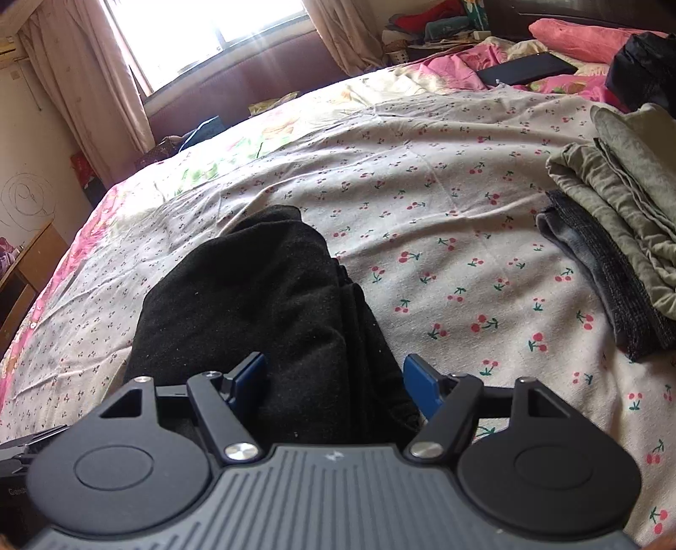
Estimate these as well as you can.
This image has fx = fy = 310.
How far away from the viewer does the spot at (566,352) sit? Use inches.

5.7 in

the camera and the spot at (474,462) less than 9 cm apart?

yes

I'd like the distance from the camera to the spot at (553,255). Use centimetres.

19.6 cm

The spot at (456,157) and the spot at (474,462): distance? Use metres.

0.314 m

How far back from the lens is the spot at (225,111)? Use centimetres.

175.2 cm

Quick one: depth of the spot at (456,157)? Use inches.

11.6 in

